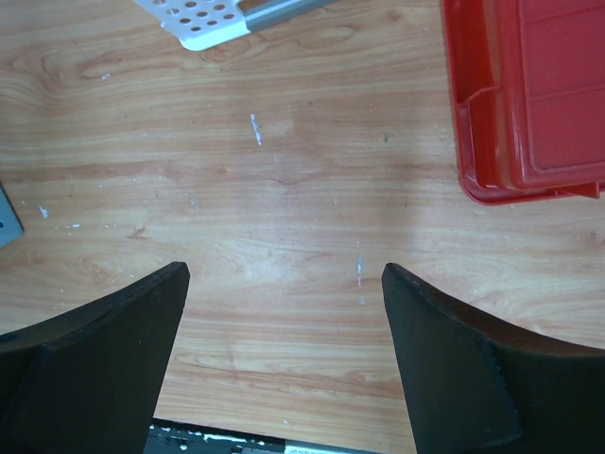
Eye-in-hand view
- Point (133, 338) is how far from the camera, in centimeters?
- 10.3 cm
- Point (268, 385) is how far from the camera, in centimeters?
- 35.1 cm
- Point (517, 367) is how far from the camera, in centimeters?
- 5.9 cm
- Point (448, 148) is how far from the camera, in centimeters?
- 27.5 cm
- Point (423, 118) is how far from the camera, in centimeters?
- 27.6 cm
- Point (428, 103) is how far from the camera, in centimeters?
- 27.3 cm
